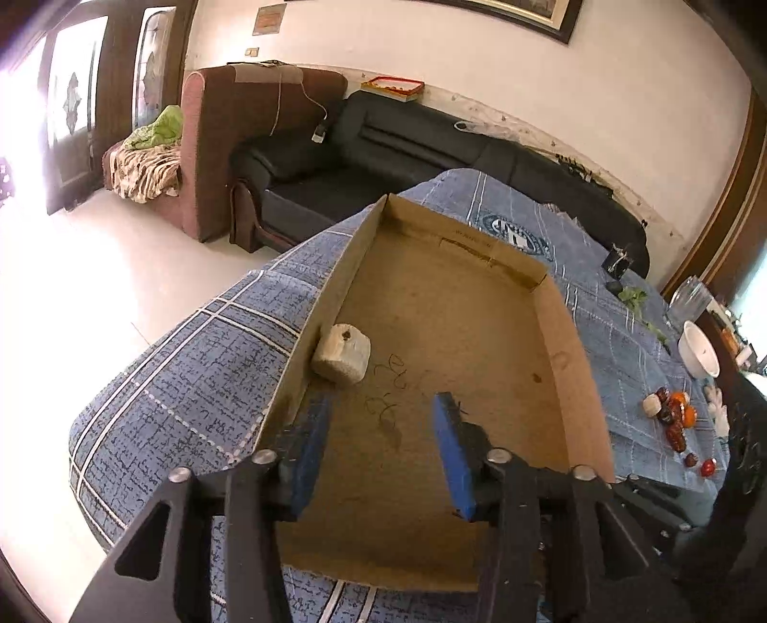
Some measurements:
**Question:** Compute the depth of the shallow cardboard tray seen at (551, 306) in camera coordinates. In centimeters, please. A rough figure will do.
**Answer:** about 27 cm

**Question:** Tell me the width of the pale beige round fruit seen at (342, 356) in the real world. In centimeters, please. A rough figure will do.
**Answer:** about 3 cm

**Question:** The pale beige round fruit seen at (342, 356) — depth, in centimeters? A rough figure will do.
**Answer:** about 14 cm

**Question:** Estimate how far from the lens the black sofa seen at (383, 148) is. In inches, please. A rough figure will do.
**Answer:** about 51 in

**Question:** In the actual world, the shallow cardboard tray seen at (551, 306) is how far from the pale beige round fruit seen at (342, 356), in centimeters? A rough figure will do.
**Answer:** about 24 cm

